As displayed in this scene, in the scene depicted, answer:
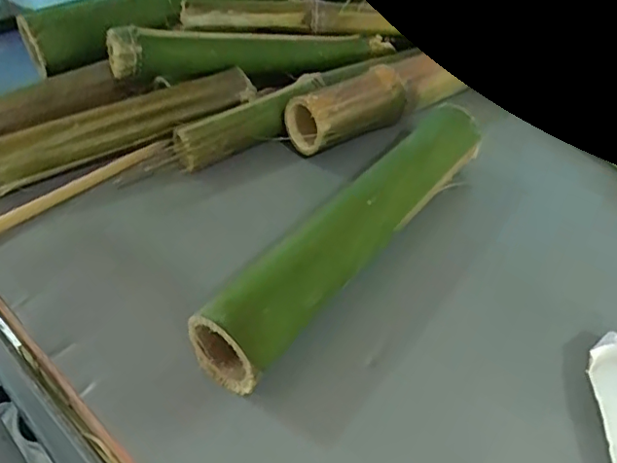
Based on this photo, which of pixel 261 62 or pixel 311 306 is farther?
pixel 261 62

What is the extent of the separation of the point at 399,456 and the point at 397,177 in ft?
0.39

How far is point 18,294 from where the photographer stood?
23.7 cm

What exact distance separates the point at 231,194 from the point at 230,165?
0.02m

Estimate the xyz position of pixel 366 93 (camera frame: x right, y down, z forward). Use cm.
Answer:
(3.2, -7.6, 31.2)

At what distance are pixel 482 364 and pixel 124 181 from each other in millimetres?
201

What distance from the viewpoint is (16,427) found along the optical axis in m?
1.00

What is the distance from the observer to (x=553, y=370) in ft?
0.68

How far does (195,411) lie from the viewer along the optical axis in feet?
0.63

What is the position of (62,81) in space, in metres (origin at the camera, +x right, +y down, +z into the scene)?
(-0.145, -0.089, 0.334)

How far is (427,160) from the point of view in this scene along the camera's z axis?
260mm

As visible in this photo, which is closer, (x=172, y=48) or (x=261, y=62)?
(x=172, y=48)

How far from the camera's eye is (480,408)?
0.630ft

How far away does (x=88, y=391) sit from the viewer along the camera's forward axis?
0.20 m

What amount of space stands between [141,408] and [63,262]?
0.09 m

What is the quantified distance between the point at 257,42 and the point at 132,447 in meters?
0.25

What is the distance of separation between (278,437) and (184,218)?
133mm

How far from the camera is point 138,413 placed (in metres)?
0.20

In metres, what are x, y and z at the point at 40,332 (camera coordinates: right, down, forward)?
(-0.106, 0.040, 0.223)

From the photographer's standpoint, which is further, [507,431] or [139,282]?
[139,282]

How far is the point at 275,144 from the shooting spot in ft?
1.06

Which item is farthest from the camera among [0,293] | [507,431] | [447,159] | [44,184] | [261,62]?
[261,62]

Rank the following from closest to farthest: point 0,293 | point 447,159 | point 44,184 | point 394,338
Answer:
point 394,338
point 0,293
point 447,159
point 44,184
